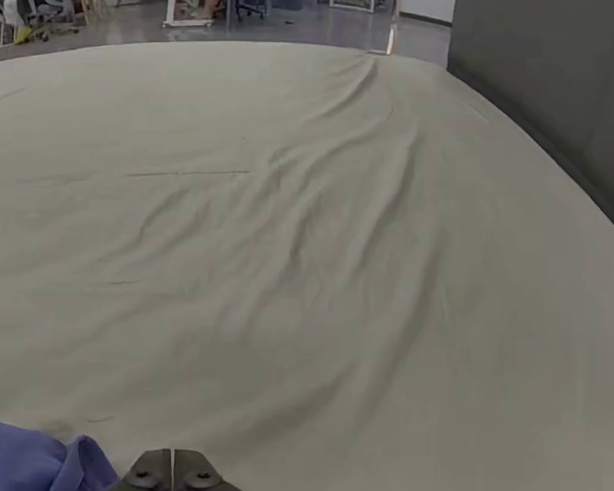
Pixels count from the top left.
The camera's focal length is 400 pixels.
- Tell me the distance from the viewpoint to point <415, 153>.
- Roughly 66.9 centimeters
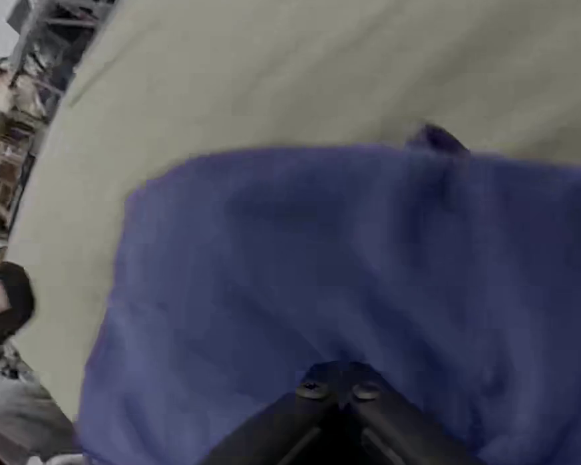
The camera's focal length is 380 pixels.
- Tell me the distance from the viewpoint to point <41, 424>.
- Roughly 69.1 centimeters
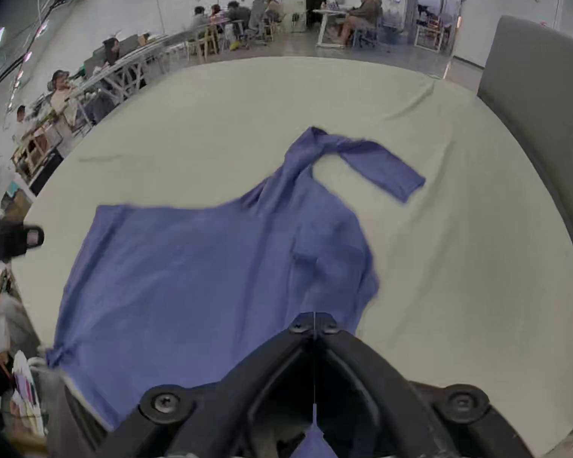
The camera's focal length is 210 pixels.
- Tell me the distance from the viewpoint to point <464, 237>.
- Roughly 27.1 centimeters
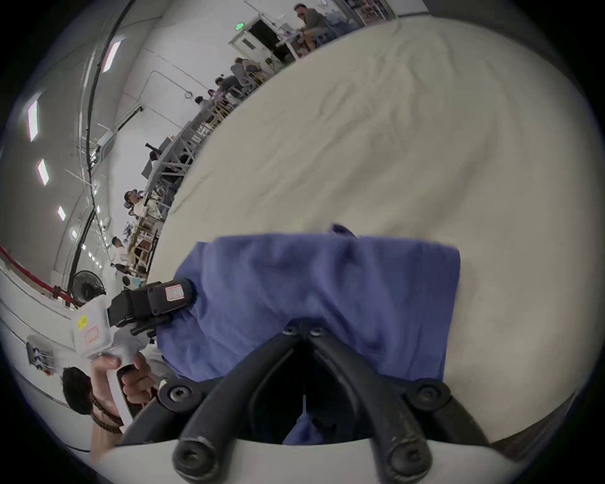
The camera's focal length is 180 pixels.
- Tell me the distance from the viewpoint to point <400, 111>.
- Roughly 15.7 centimeters
